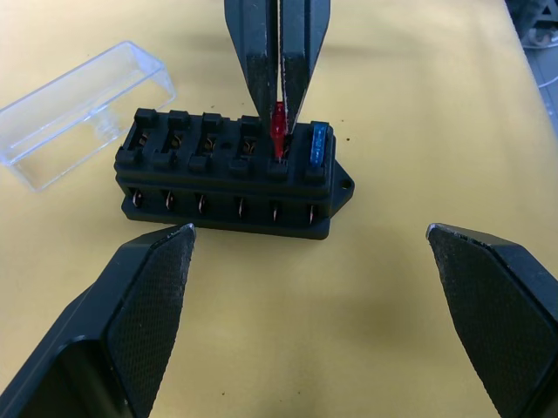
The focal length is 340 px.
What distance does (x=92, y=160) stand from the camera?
0.172m

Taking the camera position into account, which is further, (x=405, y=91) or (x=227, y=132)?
(x=405, y=91)

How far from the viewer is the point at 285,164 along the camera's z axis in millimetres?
130

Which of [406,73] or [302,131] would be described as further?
[406,73]

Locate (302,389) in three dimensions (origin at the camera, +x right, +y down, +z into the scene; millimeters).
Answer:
(9, 62, 114)

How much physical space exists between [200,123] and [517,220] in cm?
14.4

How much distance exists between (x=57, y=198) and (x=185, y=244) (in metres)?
0.104

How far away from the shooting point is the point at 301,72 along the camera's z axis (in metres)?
0.109

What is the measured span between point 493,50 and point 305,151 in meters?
0.168

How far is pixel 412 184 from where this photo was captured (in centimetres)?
15.8

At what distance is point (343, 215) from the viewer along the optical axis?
15.1cm

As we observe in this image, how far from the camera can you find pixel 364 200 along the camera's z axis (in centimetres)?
15.5

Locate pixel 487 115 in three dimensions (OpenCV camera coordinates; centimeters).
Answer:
(11.4, -4.9, 18.4)

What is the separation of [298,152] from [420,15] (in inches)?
6.92

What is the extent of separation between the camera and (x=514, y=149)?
0.170 metres

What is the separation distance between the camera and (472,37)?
223 mm

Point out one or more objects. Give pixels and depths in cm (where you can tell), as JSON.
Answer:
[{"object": "black fuse box", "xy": [232, 183], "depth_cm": 13.3}, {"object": "blue fuse", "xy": [319, 144], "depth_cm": 13.1}, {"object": "clear cover", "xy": [83, 109]}]

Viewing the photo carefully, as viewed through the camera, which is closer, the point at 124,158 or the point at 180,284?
the point at 180,284
